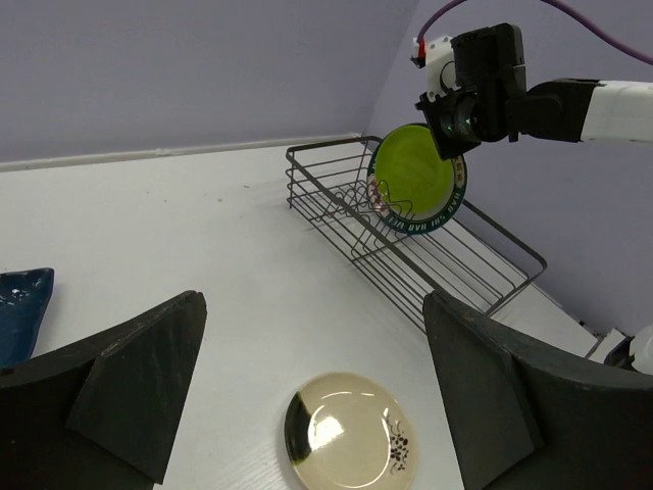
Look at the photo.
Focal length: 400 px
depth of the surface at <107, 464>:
8 centimetres.
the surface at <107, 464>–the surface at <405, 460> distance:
42 centimetres.
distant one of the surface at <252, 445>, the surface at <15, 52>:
The surface at <15, 52>.
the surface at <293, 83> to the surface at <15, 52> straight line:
47 centimetres.
